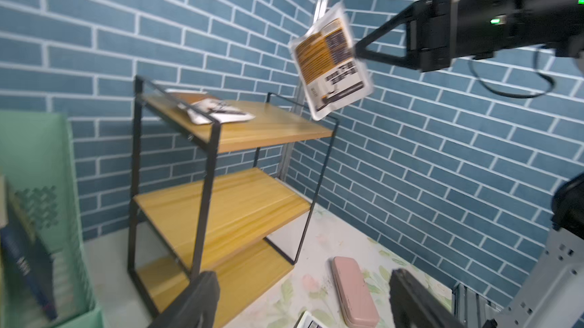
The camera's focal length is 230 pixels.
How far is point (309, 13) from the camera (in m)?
0.832
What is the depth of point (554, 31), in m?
0.199
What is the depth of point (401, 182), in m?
0.749
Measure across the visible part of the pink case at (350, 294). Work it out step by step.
Real span: about 7.2 cm
Endpoints: (339, 299), (367, 288)
Span in pixels = sqrt((367 - 339)^2 + (299 - 288)^2) = 30 px
